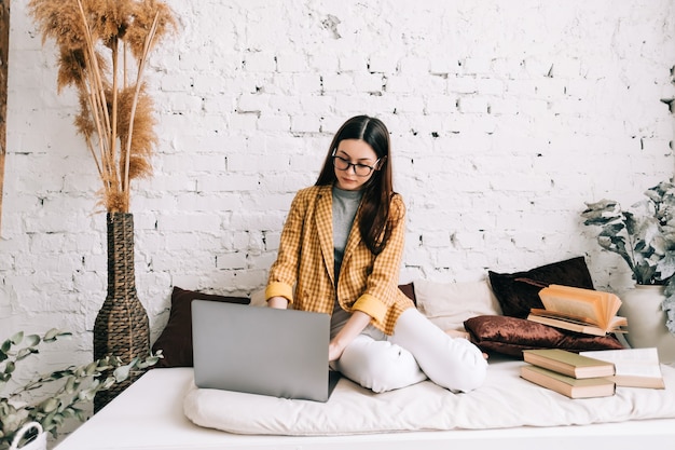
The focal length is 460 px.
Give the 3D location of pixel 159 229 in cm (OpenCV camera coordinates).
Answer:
(-81, 2, 209)

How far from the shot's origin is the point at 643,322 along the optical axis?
1874 millimetres

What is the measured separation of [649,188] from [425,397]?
1643mm

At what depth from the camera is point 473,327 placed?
1.73m

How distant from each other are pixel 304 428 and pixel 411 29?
71.0 inches

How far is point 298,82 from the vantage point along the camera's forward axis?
2129 millimetres

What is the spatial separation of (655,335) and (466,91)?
1312 millimetres

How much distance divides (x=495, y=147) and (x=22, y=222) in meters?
2.18

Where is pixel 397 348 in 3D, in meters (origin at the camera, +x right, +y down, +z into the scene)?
(0.19, 0.38, 1.43)

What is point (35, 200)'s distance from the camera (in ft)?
6.65

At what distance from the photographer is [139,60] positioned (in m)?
1.93

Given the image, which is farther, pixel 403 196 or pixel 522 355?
pixel 403 196

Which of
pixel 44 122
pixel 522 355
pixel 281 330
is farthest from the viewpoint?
pixel 44 122

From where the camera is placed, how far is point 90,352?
6.75 ft

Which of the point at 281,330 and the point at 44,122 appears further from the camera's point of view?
the point at 44,122

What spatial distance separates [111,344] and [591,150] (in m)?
2.28

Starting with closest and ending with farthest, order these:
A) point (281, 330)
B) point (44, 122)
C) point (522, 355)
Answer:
1. point (281, 330)
2. point (522, 355)
3. point (44, 122)

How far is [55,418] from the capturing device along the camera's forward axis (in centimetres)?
112

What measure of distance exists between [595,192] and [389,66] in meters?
1.18

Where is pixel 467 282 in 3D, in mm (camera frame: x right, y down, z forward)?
(614, 270, 2180)

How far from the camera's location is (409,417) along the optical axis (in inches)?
47.1

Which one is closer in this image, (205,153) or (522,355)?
(522,355)

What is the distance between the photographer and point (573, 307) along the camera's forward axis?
5.72 feet
